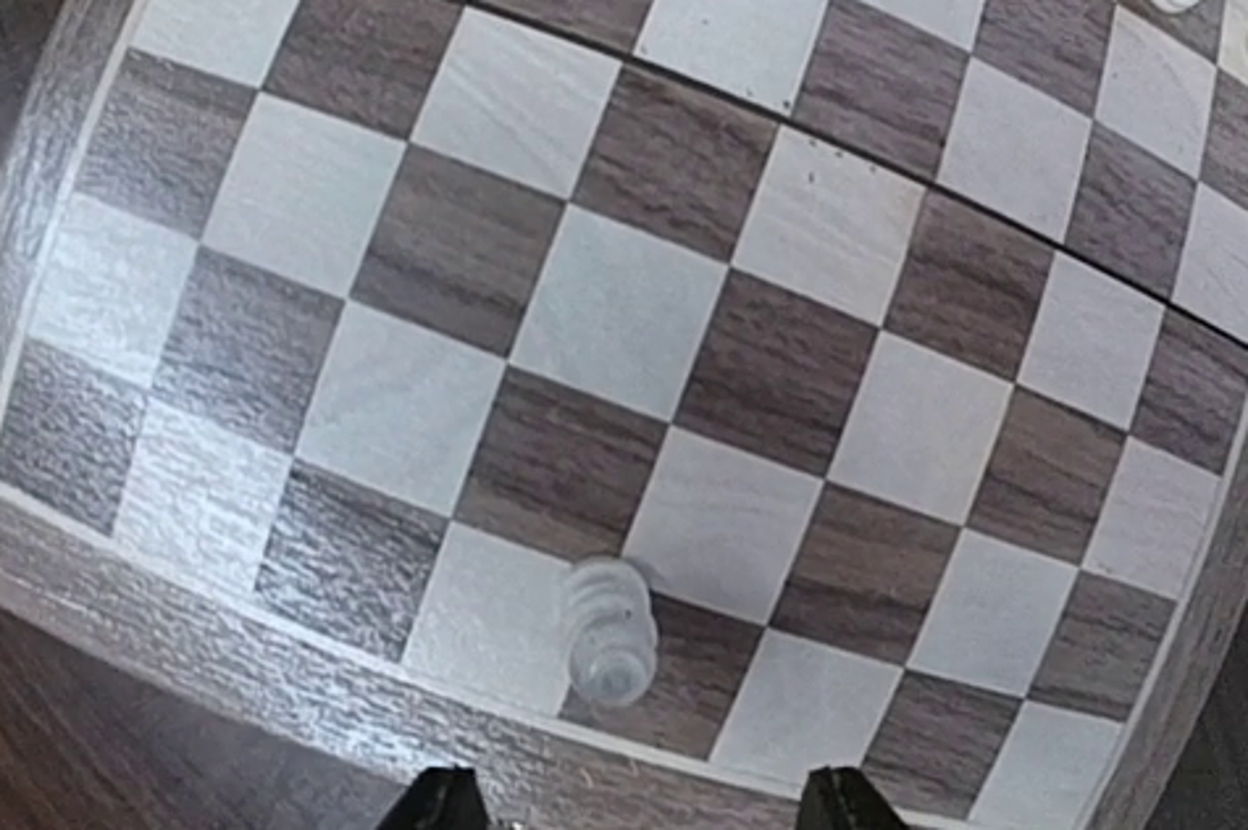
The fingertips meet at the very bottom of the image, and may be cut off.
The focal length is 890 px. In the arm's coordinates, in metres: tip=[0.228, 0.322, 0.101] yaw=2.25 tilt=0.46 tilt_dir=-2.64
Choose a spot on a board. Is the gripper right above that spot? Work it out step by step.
Board: at (750, 242)
Where the gripper would land: (615, 693)
Offset right in the image: about 0.027 m
Offset up in the image: about 0.073 m
Image right, in the arm's axes = (cos(yaw), sin(yaw)) = (cos(2.25), sin(2.25)) = (-0.628, 0.778)
Image up, in the arm's axes = (-sin(yaw), cos(yaw)) = (-0.778, -0.628)
Move = offset right * image right + offset up * image up = 0.027 * (-0.628, 0.778) + 0.073 * (-0.778, -0.628) = (-0.074, -0.025) m
Goal = tip + move = (0.228, 0.322) + (-0.074, -0.025) = (0.154, 0.297) m
Distance to move = sqrt((-0.074)^2 + (-0.025)^2) = 0.078 m
Lined up (within 0.02 m)? 0.078 >= 0.02, so no
